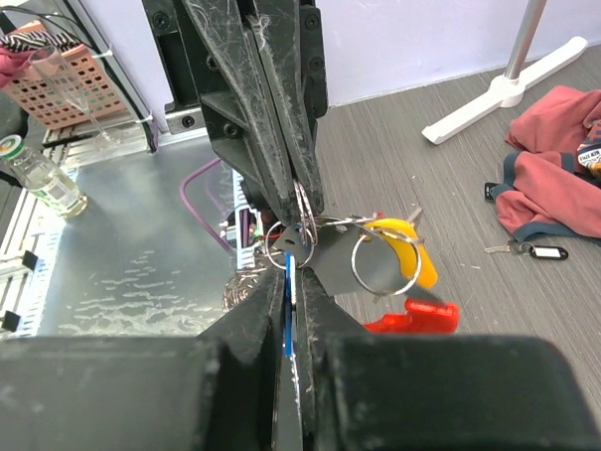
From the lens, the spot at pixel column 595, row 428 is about 3.1 cm away.
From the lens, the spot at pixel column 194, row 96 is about 18.6 cm away.
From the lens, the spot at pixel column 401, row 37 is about 75.0 cm away.
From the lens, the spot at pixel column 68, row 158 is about 84.6 cm away.
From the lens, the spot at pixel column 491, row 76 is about 74.9 cm away.
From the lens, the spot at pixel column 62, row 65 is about 74.9 cm away.
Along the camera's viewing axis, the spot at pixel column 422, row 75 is 82.4 cm out.
